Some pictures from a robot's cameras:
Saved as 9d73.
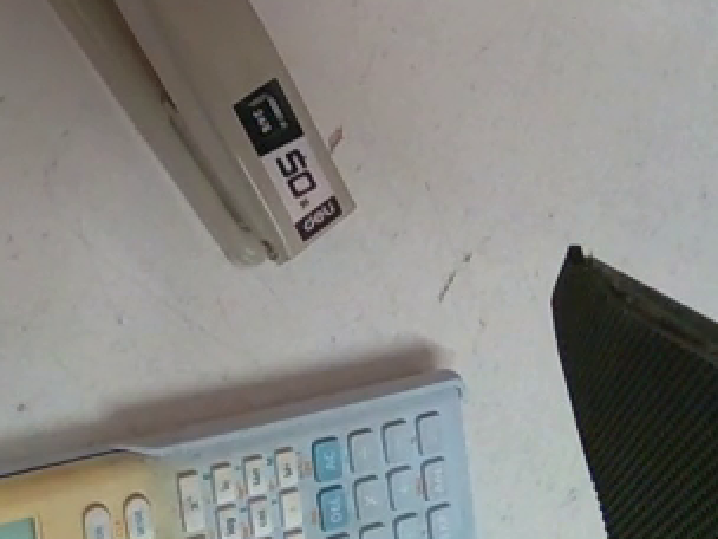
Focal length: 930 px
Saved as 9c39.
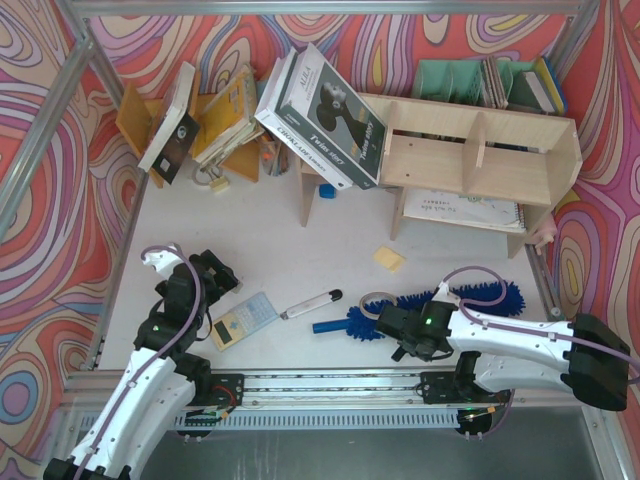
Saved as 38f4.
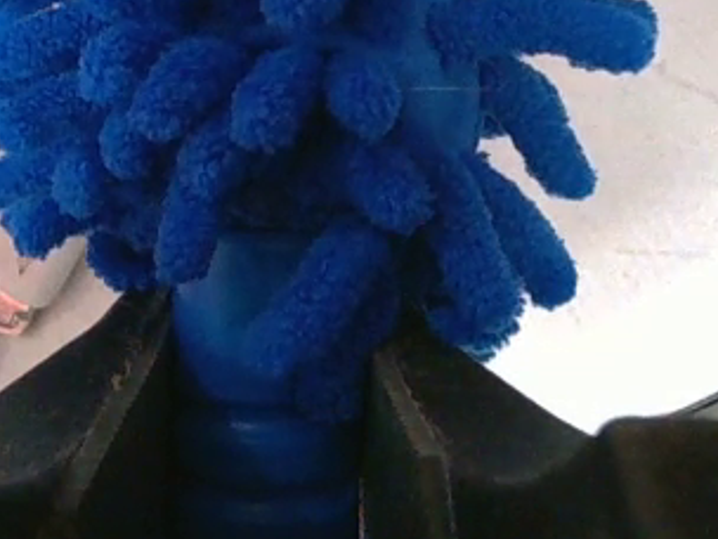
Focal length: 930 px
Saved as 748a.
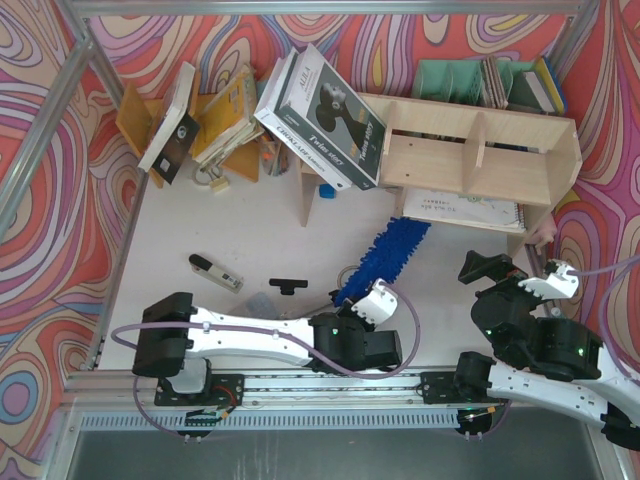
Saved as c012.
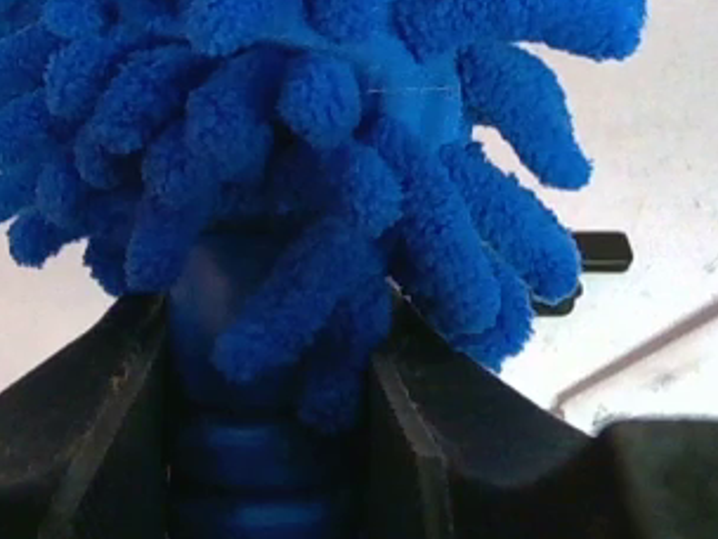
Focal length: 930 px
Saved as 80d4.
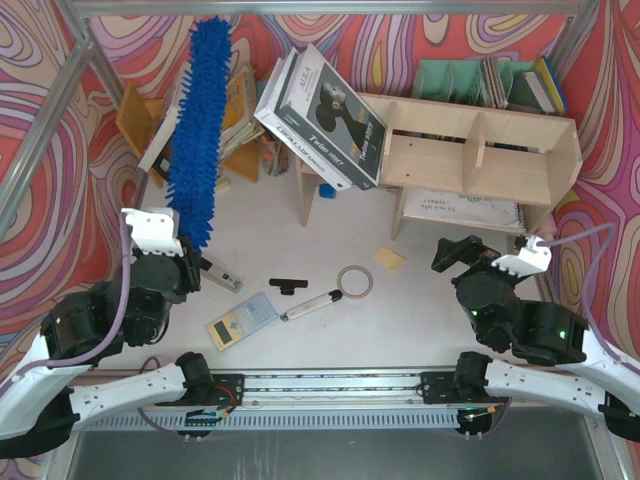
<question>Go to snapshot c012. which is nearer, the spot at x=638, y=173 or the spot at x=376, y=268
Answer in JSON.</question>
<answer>{"estimate": "spot at x=376, y=268"}</answer>
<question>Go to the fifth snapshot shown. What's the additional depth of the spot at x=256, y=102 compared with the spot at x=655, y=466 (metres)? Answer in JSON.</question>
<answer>{"estimate_m": 0.062}</answer>
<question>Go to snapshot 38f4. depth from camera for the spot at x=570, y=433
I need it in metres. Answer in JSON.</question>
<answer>{"estimate_m": 0.085}</answer>
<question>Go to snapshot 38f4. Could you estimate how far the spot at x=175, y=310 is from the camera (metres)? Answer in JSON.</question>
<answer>{"estimate_m": 0.114}</answer>
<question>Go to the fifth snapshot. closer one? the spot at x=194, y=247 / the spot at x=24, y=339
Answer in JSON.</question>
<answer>{"estimate": "spot at x=194, y=247"}</answer>
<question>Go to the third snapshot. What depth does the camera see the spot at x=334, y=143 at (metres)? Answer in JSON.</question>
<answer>{"estimate_m": 0.105}</answer>
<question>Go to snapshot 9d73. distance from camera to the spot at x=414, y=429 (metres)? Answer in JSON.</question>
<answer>{"estimate_m": 0.267}</answer>
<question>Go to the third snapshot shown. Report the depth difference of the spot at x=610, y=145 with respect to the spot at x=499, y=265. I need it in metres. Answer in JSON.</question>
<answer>{"estimate_m": 0.139}</answer>
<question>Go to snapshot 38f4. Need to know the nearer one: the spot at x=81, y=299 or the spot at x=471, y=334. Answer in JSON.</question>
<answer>{"estimate": "spot at x=471, y=334"}</answer>
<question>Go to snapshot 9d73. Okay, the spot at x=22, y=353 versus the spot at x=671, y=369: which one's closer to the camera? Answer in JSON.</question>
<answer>{"estimate": "spot at x=671, y=369"}</answer>
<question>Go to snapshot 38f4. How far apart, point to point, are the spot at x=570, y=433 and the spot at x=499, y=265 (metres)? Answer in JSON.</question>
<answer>{"estimate_m": 0.030}</answer>
